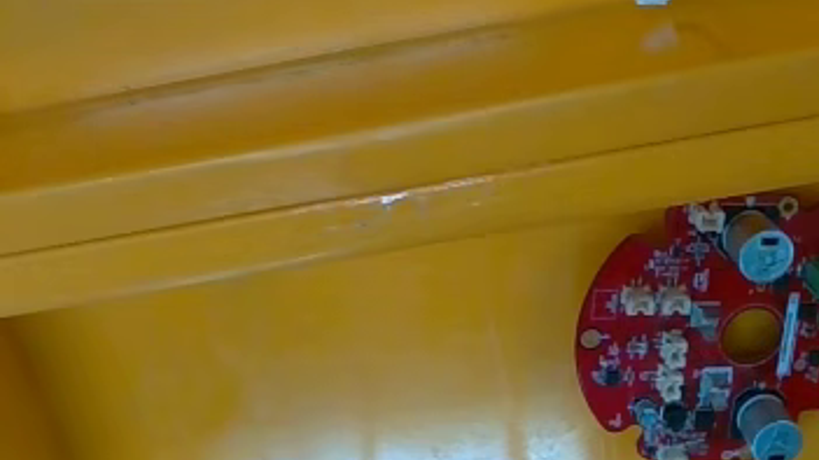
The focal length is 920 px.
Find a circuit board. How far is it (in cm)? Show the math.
Location: (652, 337)
Edges: (581, 380), (813, 295)
Size in pixels = √((813 - 581)² + (380 - 295)²) = 247 px
True size ≈ 7.5 cm
Depth = focal length · true size / size in pixels = 920 · 7.5 / 247 = 27.9 cm
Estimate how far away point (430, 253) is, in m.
0.280
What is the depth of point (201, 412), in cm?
29.7
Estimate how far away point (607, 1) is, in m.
0.258
